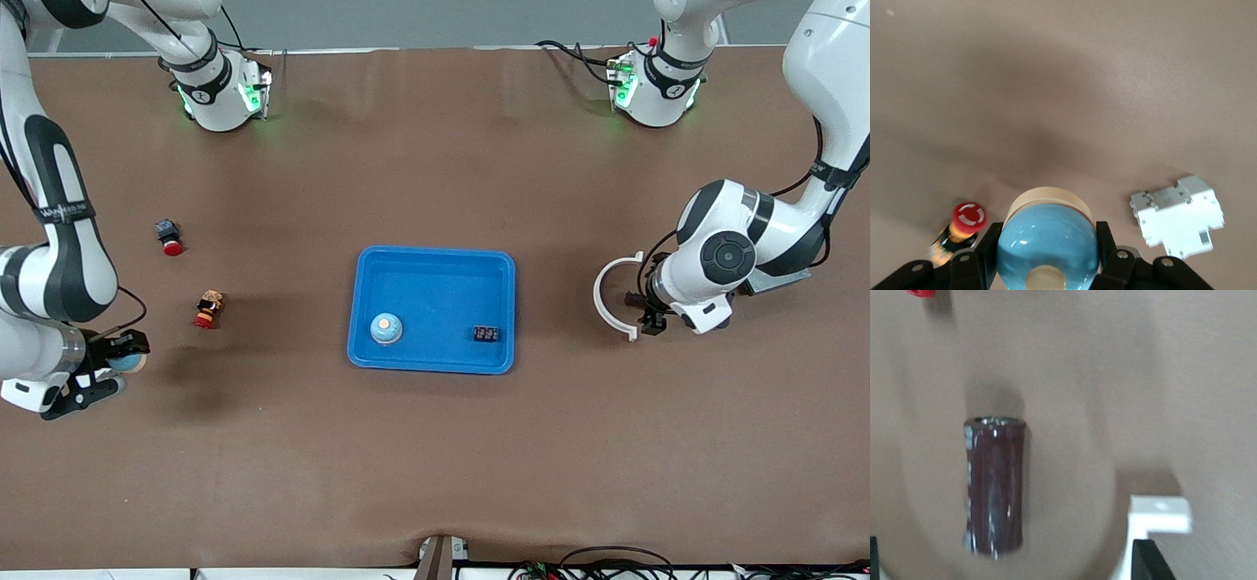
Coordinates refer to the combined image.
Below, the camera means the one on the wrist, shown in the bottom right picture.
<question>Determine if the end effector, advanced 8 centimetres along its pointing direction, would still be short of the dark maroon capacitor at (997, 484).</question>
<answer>no</answer>
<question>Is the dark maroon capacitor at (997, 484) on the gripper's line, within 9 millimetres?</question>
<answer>no</answer>
